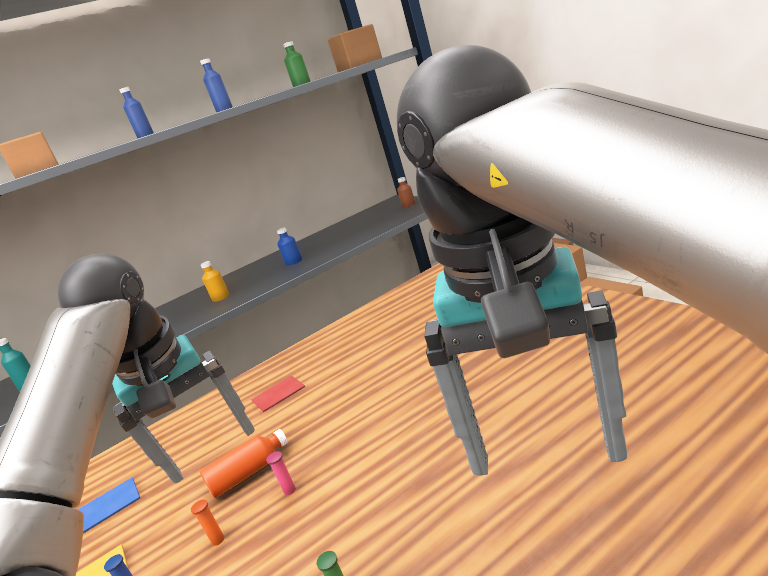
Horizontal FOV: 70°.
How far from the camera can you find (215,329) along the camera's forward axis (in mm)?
2899

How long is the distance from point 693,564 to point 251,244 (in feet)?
8.295

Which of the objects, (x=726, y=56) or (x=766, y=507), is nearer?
(x=766, y=507)

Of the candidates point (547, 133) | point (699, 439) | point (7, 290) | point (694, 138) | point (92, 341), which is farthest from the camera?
point (7, 290)

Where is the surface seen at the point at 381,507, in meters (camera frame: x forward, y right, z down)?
(1.009, -0.005, 0.403)

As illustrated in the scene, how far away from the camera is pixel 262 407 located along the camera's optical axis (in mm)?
1448

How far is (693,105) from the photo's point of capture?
2620 mm

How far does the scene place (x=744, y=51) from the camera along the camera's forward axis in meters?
2.351

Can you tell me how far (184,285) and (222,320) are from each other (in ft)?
1.975

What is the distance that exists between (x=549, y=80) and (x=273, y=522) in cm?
296.3

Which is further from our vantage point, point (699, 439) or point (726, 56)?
point (726, 56)

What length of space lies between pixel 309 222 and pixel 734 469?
8.247 feet

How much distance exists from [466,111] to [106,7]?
2730mm

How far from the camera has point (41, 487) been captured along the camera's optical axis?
38.2cm

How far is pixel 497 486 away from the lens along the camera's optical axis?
972mm

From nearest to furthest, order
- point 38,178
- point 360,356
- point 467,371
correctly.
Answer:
point 467,371 → point 360,356 → point 38,178

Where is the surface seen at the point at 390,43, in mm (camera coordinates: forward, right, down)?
(3899, 46, -1734)

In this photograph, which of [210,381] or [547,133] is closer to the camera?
[547,133]

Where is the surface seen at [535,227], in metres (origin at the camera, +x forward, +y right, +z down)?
(0.279, 0.077, -0.031)

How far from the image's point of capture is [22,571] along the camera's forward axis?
0.353 metres

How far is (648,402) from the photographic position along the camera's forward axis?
1.049 m

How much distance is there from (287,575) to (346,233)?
2.071m

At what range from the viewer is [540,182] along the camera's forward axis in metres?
0.216
